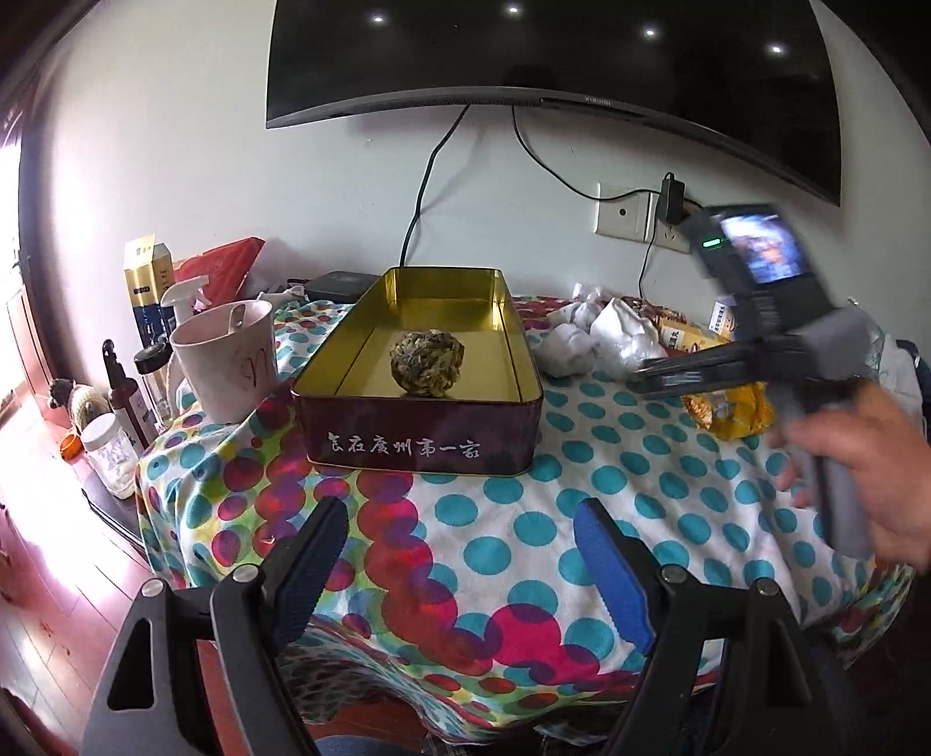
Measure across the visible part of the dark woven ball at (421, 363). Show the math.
Actual size ≈ 5.3 cm
Edges: (390, 363), (462, 363)
Apparent size = 462 − 390 = 72 px
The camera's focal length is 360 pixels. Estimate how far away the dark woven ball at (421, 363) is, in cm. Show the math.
Depth = focal length × actual size / apparent size = 360 × 5.3 / 72 = 26.5 cm
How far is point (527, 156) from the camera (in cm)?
44.2
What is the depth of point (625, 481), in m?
0.217
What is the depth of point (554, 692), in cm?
13.3
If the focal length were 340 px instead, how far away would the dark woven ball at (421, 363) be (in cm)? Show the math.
Depth = focal length × actual size / apparent size = 340 × 5.3 / 72 = 25.0 cm
